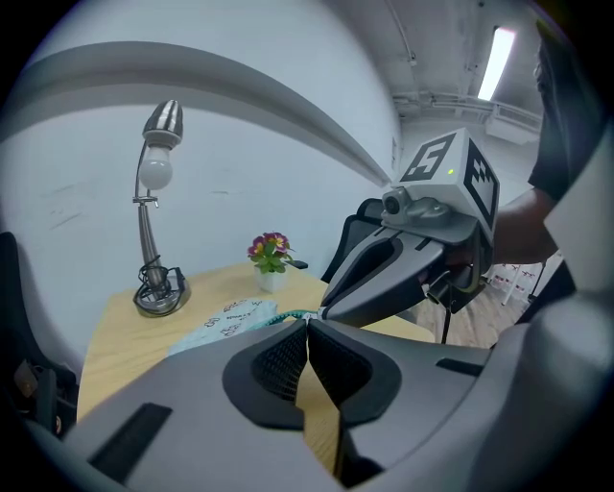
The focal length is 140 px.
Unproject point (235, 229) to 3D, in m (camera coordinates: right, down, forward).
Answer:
(-0.334, -0.084, 0.636)

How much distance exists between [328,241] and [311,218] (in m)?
0.350

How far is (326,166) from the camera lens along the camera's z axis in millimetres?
1006

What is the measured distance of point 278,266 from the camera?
327mm

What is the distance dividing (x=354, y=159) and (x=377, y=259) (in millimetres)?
1512

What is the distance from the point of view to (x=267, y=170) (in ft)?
2.204

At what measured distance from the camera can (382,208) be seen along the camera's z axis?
839mm

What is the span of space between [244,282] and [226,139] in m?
0.580

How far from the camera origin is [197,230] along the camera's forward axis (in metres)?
0.505

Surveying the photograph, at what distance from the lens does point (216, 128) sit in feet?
1.416

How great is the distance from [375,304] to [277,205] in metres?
0.775

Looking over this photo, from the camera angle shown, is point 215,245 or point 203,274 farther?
point 215,245

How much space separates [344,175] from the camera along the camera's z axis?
1226 mm

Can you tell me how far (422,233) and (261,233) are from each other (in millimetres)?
739

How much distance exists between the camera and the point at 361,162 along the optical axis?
4.647 feet

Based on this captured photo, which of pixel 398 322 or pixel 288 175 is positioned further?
pixel 288 175

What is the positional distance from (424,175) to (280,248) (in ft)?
0.965

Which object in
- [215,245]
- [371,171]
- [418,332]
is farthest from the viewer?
[371,171]

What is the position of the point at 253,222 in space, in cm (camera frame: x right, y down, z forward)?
(-26.8, -12.5, 70.2)

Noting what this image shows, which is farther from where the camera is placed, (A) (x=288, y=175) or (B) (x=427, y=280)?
(A) (x=288, y=175)

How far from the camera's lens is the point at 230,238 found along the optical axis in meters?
0.629

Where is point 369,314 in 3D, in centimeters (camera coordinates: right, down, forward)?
(4.6, 4.9, 9.5)

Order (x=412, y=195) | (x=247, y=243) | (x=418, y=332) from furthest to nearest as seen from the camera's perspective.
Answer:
(x=247, y=243)
(x=418, y=332)
(x=412, y=195)
